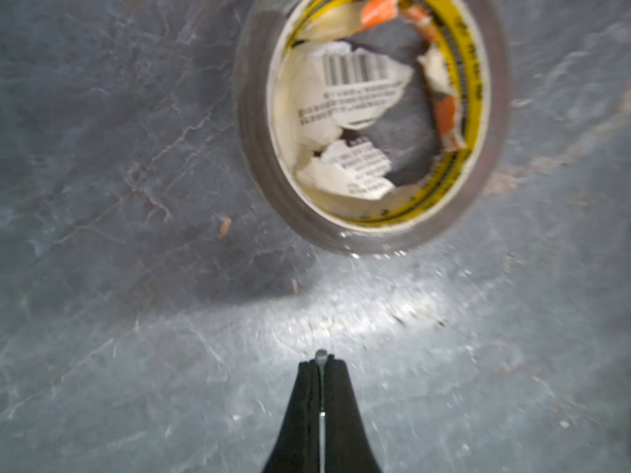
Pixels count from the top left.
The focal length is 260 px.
**Between pixel [258, 379] and pixel [310, 215], which is nearer the lens?**
pixel [310, 215]

**From this vantage point, how far off is pixel [226, 381]? Report lengths in centimetres. Number only.**
12.6

**which is deeper pixel [532, 353] or pixel [368, 261]**
pixel [532, 353]

**Could you estimate how far pixel [98, 413] is from the camera? Report lengths in centimetres. Number only.**
12.0

